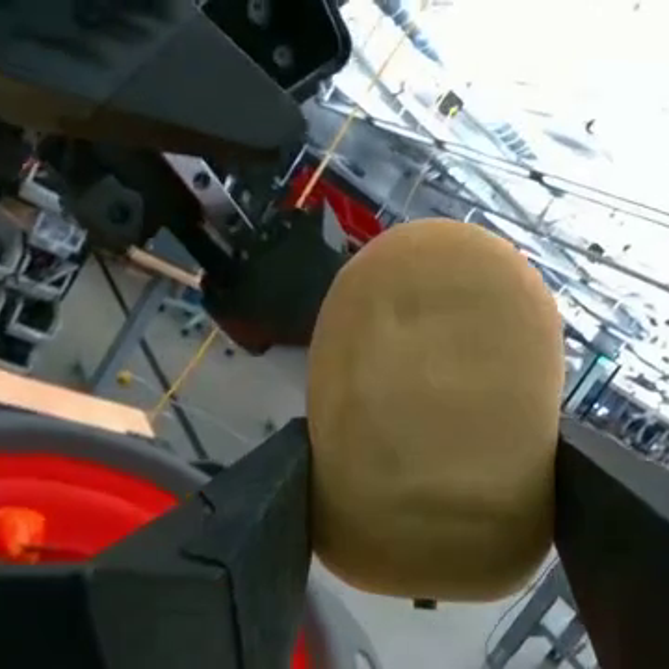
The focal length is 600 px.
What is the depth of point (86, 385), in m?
2.629
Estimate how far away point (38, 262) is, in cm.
203.6
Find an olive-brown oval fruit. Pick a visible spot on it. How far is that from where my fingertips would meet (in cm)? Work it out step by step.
Where the fingertips would meet: at (425, 439), depth ≈ 10.9 cm
Olive-brown oval fruit: at (437, 413), depth ≈ 9.0 cm
Ahead = object depth - fingertip depth = 9.0 - 10.9 = -1.9 cm
Right of the fingertips ≈ 0.0 cm
Down from the fingertips ≈ -0.7 cm
Distance = √(ahead² + right² + down²) = √((-1.9)² + 0.0² + (-0.7)²) = 2.0 cm
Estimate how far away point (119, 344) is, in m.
2.655
